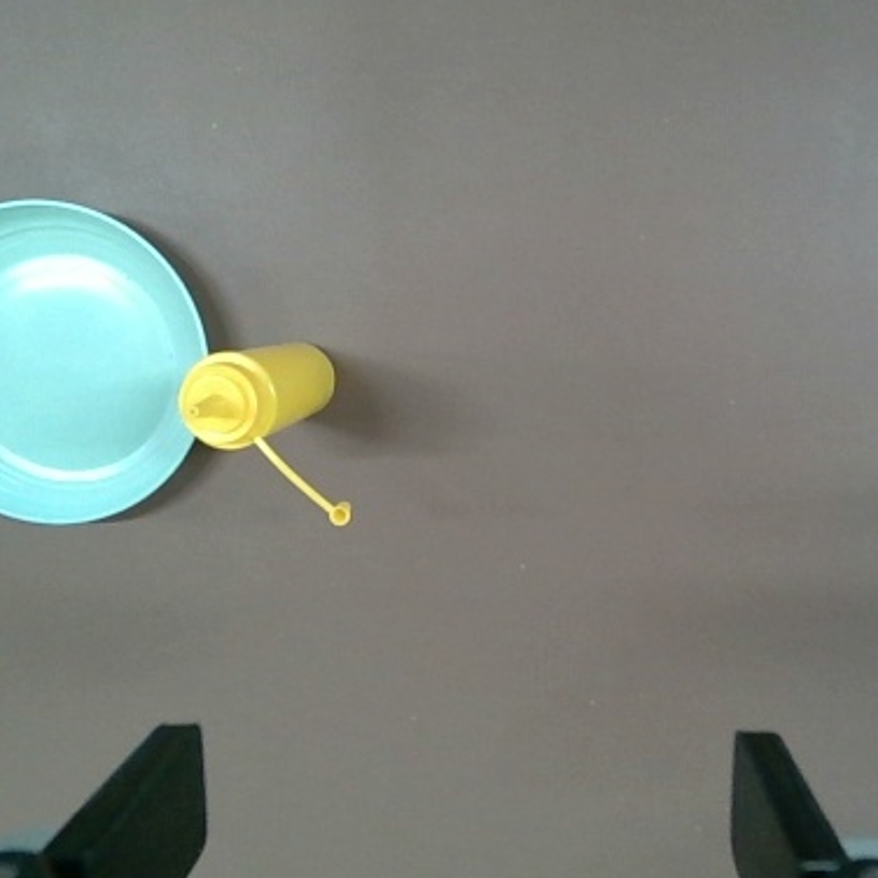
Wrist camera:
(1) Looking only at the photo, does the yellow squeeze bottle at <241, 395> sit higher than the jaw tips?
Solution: yes
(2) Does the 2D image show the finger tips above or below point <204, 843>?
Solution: above
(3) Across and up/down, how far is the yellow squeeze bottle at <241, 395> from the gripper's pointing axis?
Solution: left: 12.5 cm, up: 4.1 cm
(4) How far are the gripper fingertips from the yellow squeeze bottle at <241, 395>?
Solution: roughly 30.0 cm
